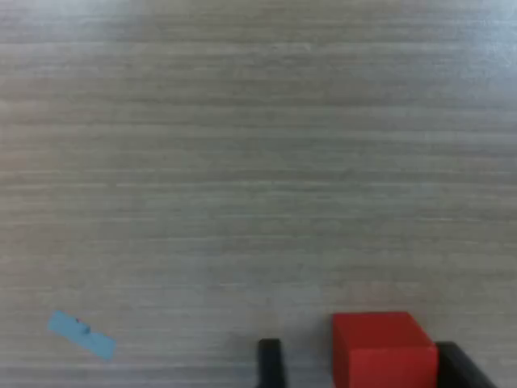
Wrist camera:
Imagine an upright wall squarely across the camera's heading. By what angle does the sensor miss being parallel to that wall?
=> About 79°
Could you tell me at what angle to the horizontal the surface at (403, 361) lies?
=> About 8°
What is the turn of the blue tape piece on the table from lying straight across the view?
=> About 32°
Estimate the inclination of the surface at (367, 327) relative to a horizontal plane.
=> About 88°
